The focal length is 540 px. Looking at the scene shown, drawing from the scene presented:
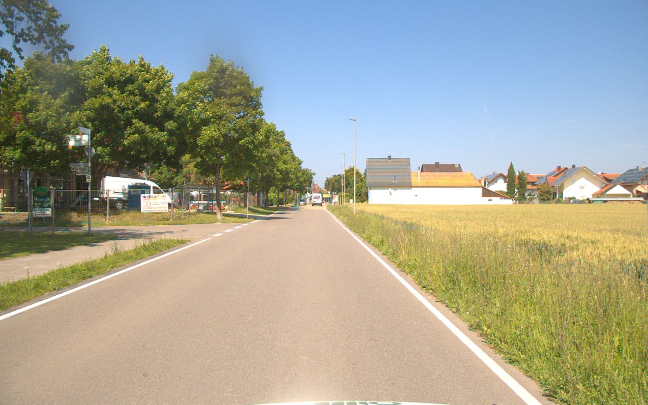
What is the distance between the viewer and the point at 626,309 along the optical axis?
5.89m

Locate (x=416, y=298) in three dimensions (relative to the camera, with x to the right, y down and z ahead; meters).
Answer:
(1.38, 1.50, 8.60)

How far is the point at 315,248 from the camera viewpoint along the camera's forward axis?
16.9 meters

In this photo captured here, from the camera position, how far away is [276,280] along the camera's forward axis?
10.3m

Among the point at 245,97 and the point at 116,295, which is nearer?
the point at 116,295

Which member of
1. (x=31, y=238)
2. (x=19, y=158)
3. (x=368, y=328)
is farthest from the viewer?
(x=19, y=158)

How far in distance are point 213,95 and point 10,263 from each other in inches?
985

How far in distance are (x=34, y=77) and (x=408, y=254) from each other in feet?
91.9

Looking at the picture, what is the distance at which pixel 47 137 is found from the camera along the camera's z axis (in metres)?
33.8

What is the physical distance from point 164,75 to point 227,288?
27.3m

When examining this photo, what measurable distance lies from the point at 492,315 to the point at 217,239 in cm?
1508

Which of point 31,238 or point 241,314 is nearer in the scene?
point 241,314

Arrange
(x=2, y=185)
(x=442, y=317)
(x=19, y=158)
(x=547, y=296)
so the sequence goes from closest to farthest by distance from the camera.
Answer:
(x=547, y=296)
(x=442, y=317)
(x=19, y=158)
(x=2, y=185)

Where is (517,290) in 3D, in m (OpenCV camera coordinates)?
(2.34, 1.07, 6.76)

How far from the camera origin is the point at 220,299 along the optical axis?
27.0 ft

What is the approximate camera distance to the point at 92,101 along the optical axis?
30.2 meters

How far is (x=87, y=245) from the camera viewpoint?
17355 mm

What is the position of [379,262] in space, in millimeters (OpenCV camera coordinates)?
(1240, 1466, 13342)

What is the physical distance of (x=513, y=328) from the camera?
5781mm

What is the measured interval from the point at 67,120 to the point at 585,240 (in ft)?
88.6

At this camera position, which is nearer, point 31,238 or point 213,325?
point 213,325

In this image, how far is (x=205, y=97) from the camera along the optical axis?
3930 centimetres

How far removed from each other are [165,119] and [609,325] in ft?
103
